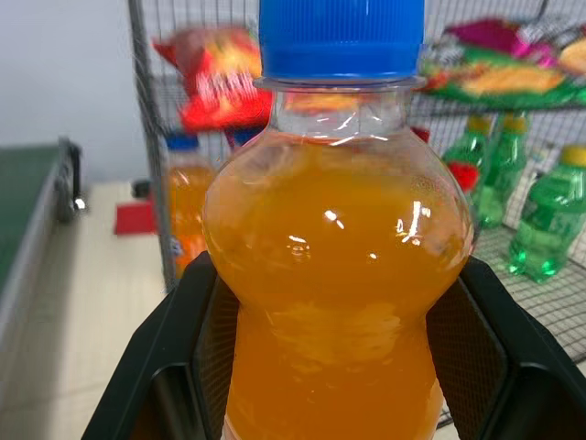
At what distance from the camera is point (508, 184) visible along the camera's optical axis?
1.556ft

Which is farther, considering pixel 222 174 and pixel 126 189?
pixel 126 189

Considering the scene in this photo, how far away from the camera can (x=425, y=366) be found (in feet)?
0.28

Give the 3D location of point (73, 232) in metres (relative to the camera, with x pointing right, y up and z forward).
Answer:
(-0.280, -0.014, 0.461)

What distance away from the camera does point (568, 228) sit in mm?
382

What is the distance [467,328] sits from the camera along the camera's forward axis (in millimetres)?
70

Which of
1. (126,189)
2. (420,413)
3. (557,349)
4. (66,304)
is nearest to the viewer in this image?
(557,349)

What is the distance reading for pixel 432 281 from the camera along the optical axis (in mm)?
67

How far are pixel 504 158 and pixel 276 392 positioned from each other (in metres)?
0.48

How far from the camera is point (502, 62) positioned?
31.4 cm

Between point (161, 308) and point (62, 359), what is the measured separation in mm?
299

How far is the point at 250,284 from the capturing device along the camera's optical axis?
2.70 inches

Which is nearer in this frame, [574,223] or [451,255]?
[451,255]

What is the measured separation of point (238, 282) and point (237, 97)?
0.14 m

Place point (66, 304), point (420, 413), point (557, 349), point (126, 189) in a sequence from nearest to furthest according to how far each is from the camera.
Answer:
1. point (557, 349)
2. point (420, 413)
3. point (66, 304)
4. point (126, 189)

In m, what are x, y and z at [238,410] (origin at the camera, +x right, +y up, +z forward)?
(-0.013, -0.047, 0.090)

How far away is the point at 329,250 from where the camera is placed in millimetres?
63

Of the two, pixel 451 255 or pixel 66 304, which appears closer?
pixel 451 255

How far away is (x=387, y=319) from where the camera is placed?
0.07 meters

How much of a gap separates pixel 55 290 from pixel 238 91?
0.32 meters

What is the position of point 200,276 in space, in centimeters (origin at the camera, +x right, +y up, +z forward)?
(-1.9, -1.1, 7.6)

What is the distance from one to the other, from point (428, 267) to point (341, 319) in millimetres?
19

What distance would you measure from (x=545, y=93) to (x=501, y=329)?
0.906ft
